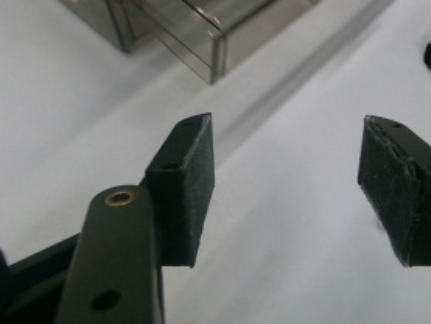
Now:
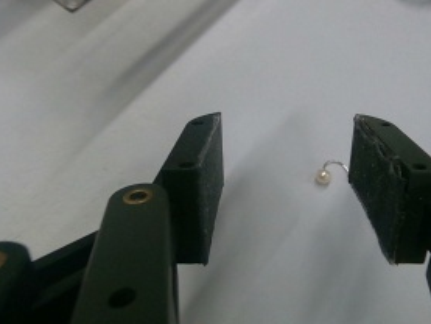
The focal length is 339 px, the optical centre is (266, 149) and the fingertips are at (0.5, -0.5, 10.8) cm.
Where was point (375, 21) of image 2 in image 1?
[422, 98]
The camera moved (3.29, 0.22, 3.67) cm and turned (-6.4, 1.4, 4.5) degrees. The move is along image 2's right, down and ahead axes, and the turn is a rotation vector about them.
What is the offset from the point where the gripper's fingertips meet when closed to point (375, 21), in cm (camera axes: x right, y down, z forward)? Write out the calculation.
Match in image 1: (422, 98)
Lens distortion: small
With the camera's turn undone = (422, 98) rotated by (6.4, -1.4, -4.5) degrees = (410, 47)
Shift in x = 410 - 375 = 35 px
Pixels from centre = 410 - 266 = 144 px
Depth = (focal length * move right - pixels from centre * move ahead) / shift = (339 * 3.29 - 144 * 3.67) / 35 = (1115.31 - 528.48) / 35 = 586.83 / 35 = 16.8 cm
Right of the camera = (x - centre x) * depth / focal length = (375 - 266) * 16.8 / 339 = 5.4 cm
Down from the camera = (y - centre y) * depth / focal length = (21 - 149) * 16.8 / 339 = -6.3 cm
Offset = (right, down, depth) - fingertips = (5.4, -6.3, 16.8) - (0.5, -0.5, 10.8) = (4.9, -5.8, 6.0) cm
Between the fingers? no
